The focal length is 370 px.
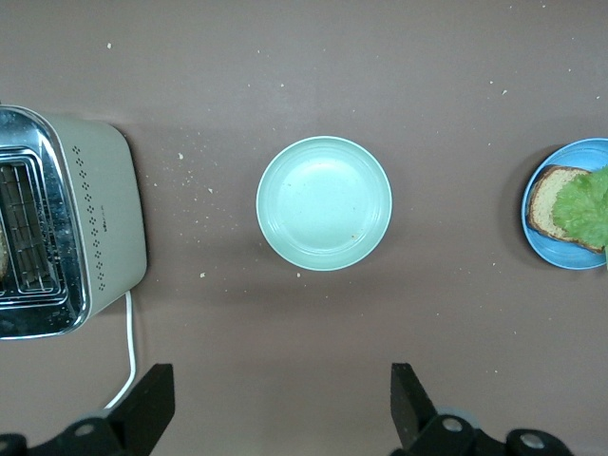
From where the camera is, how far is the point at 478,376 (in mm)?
620

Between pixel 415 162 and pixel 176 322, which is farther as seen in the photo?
pixel 176 322

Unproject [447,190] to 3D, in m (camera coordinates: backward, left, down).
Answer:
(-0.558, -0.214, -0.063)

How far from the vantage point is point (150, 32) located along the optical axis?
0.510 m

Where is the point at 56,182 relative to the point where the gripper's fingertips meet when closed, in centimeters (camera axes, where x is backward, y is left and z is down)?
(-20.7, 24.5, -11.2)

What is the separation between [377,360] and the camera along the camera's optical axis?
611mm

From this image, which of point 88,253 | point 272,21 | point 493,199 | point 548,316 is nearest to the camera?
point 88,253

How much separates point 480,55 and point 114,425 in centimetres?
60.0

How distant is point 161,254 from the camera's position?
571 mm

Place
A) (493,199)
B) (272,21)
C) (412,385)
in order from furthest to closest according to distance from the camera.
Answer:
(493,199), (272,21), (412,385)

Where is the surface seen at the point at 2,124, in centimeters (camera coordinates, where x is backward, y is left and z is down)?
(-35.7, 29.8, -10.5)

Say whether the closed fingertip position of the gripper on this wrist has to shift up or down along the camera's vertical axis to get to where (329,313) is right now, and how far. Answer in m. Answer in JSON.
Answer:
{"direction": "down", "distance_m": 0.070}

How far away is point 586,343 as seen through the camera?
2.002 ft

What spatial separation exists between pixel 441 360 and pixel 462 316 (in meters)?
0.083

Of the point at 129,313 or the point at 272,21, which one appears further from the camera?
the point at 129,313

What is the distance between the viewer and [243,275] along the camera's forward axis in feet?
1.902

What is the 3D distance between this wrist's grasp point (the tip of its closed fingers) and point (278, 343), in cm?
45.6

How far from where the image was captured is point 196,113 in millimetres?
532

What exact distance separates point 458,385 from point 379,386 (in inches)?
5.31

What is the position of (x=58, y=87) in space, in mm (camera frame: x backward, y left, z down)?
(-522, 356, -206)

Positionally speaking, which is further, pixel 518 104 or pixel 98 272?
pixel 518 104

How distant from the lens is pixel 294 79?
0.525m

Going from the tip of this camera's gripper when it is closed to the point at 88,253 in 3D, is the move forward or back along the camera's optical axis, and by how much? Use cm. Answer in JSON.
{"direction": "forward", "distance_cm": 23.8}

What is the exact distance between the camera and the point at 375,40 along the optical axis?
51.6 centimetres

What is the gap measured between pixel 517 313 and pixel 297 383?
380 millimetres

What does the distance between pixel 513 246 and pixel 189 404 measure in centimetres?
59.3

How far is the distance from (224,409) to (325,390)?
17.5 centimetres
